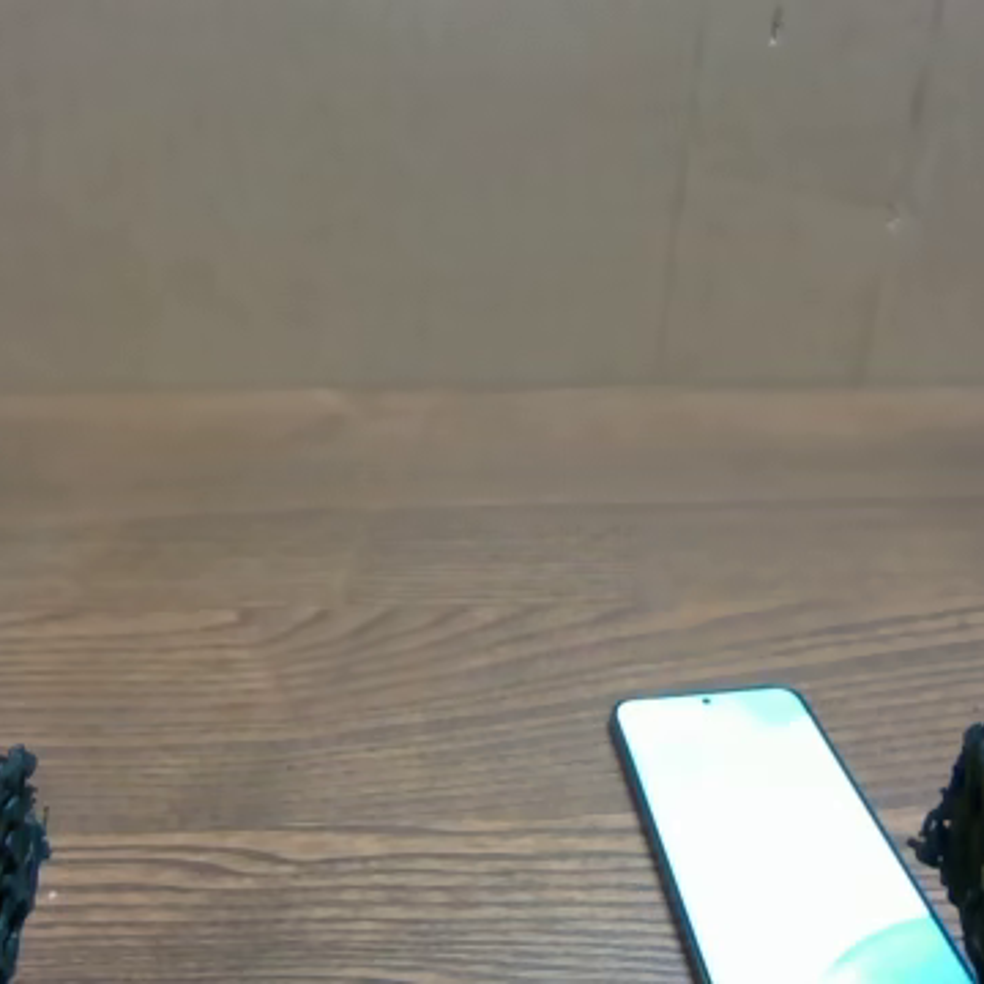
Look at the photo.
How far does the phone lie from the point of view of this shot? Roughly 263 millimeters
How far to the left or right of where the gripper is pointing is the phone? 101 millimeters to the right
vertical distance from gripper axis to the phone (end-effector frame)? 154 millimeters down
